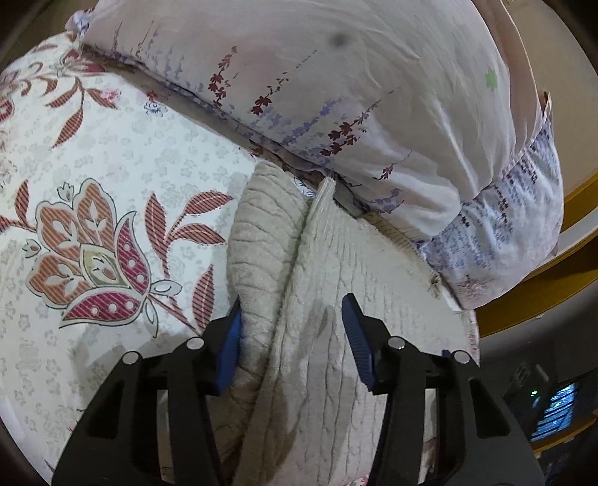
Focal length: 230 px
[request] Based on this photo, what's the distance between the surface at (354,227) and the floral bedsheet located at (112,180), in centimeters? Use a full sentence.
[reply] The estimated distance from the floral bedsheet located at (112,180) to the surface at (354,227) is 20 cm.
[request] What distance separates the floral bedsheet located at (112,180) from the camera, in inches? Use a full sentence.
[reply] From the viewpoint of this photo, the floral bedsheet located at (112,180) is 4 in away.
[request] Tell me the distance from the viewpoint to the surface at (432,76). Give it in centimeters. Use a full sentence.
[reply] The z-distance from the camera to the surface at (432,76) is 11 cm.
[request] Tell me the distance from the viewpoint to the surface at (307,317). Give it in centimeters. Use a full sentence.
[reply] The surface at (307,317) is at a depth of 12 cm.
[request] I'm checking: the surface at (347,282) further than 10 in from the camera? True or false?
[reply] False
